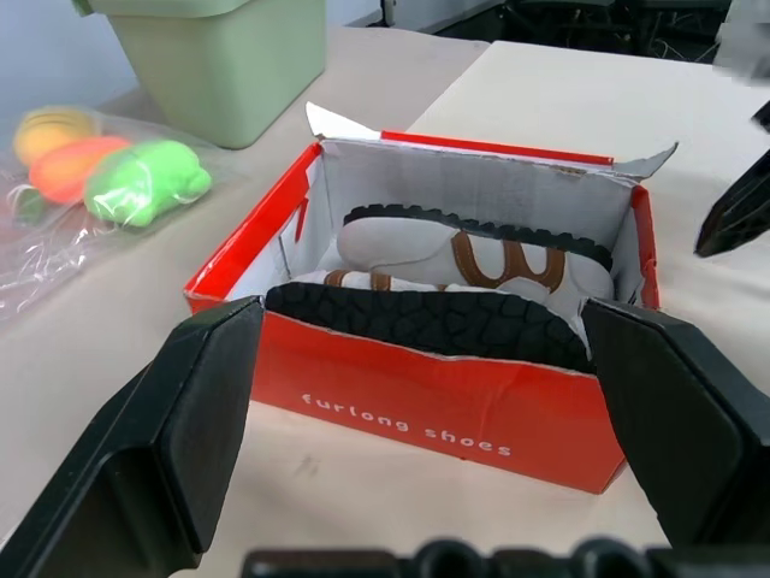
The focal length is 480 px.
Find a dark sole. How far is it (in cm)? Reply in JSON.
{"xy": [477, 324], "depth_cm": 20.1}
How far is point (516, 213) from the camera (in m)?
0.286
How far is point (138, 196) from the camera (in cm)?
35.9
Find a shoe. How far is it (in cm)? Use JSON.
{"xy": [413, 243], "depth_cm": 26.4}
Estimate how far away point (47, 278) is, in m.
0.327
